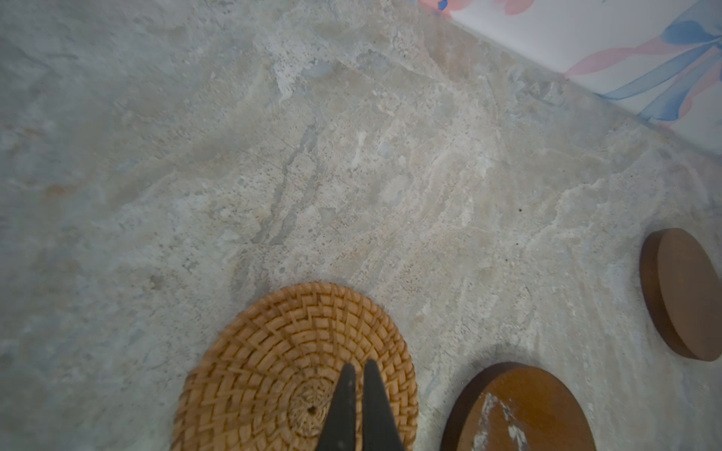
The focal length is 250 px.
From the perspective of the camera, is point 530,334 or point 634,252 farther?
point 634,252

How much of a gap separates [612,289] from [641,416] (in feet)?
0.287

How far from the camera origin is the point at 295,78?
5.83 inches

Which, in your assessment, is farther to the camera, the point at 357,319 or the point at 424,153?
the point at 424,153

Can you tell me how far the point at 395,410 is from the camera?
0.125 m

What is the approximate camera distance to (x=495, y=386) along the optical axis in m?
0.139

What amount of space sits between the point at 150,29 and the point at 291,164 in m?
0.091

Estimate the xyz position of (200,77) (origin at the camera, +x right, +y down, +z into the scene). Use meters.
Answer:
(-0.080, -0.074, 0.130)

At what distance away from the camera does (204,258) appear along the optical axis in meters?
0.116

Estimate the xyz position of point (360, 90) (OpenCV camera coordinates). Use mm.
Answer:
(3, -84, 162)

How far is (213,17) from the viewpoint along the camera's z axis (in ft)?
0.454

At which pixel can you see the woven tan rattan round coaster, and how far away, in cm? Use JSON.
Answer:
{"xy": [273, 351], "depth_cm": 11.3}

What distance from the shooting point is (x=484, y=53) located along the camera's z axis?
0.212 metres

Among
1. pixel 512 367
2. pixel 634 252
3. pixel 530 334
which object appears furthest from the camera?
pixel 634 252

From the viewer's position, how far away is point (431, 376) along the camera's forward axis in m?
0.140

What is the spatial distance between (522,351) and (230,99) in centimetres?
22.6

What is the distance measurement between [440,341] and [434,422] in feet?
0.127

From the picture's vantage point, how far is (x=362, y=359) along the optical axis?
0.410 feet
